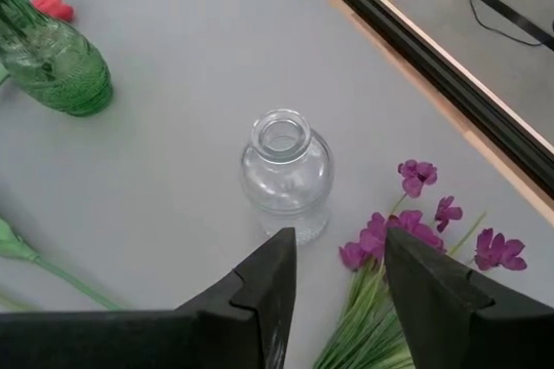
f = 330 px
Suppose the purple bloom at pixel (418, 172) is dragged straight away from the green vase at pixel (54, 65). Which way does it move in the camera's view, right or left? right
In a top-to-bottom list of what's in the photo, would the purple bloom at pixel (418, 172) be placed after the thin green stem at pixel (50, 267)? no
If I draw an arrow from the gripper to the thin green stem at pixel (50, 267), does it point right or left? left
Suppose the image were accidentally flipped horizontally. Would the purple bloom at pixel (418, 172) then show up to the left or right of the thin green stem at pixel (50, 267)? left
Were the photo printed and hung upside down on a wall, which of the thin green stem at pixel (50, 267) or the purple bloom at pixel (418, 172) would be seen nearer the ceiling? the thin green stem
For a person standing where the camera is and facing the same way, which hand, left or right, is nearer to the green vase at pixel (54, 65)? left
